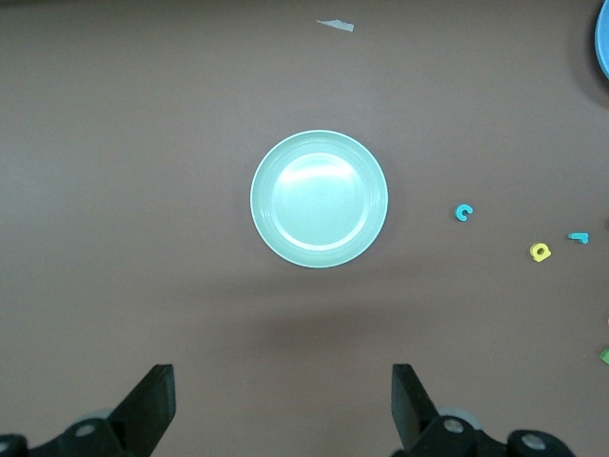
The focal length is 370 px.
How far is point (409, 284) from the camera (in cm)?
56.4
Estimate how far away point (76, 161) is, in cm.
55.8
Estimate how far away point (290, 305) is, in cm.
57.1
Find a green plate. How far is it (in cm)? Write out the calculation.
Pixel: (318, 197)
Opposite edges: (270, 247), (367, 150)
Size in the image = √((367 - 270)² + (247 - 150)²) = 137 px
True size ≈ 19.8 cm
Distance = focal length · true size / size in the image = 370 · 19.8 / 137 = 53.5 cm
